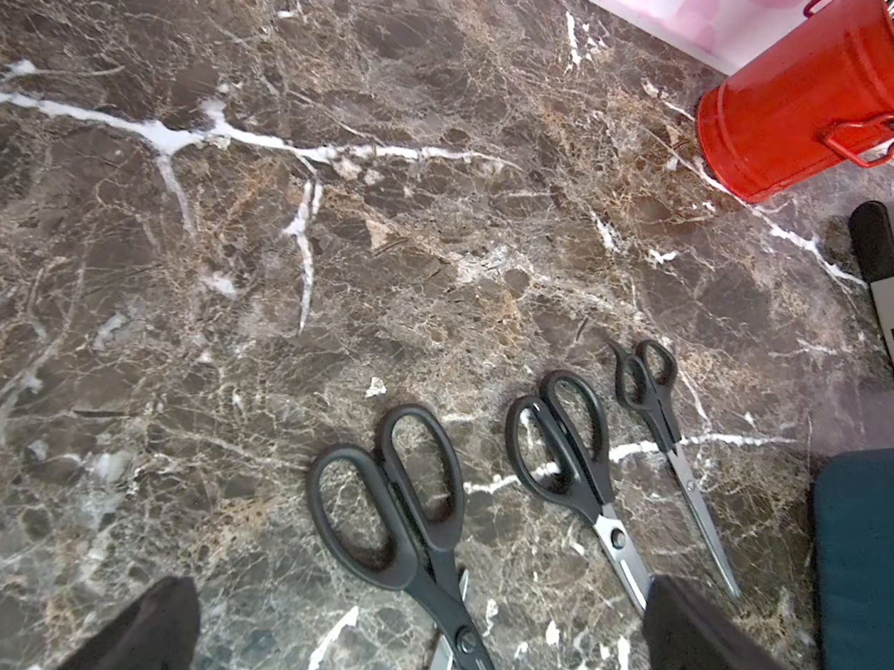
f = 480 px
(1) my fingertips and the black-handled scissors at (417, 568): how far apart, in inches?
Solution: 5.0 in
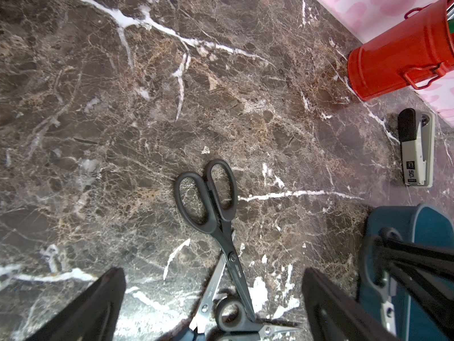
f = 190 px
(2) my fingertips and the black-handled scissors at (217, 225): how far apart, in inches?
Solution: 4.4 in
